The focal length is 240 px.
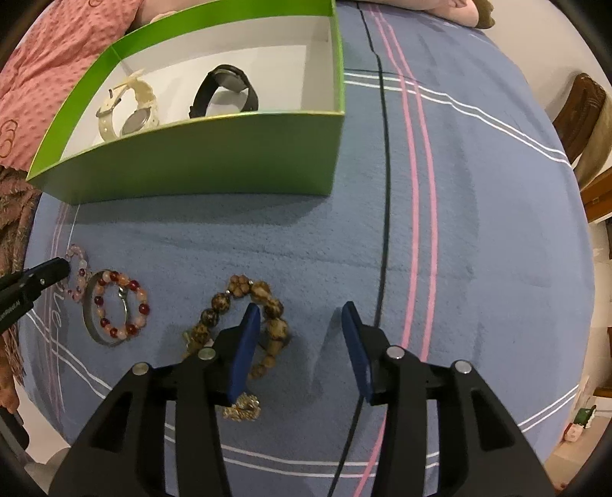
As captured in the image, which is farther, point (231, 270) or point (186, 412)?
point (231, 270)

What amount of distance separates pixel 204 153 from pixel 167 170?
3.4cm

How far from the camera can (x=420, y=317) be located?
5.14 inches

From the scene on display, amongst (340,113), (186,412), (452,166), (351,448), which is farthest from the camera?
(452,166)

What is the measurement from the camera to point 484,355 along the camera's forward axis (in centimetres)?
12.0

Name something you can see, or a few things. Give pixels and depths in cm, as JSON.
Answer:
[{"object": "blue blanket", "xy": [478, 229], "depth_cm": 14.0}]

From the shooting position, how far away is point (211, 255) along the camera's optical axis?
144 millimetres

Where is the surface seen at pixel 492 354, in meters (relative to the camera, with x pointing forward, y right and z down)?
(0.120, 0.142, 0.079)

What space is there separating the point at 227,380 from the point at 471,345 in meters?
0.155

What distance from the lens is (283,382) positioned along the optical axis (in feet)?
0.413

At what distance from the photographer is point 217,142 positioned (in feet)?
0.309

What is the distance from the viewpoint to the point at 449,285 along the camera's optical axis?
5.25 inches

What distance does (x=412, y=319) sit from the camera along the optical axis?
0.428 feet

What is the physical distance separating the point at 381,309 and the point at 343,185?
0.083 m

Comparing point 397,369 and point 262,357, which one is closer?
point 397,369

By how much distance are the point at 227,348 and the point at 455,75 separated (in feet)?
1.113

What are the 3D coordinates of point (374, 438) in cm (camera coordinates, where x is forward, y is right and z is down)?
(11.4, 4.8, 12.5)

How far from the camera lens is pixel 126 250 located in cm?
14.7
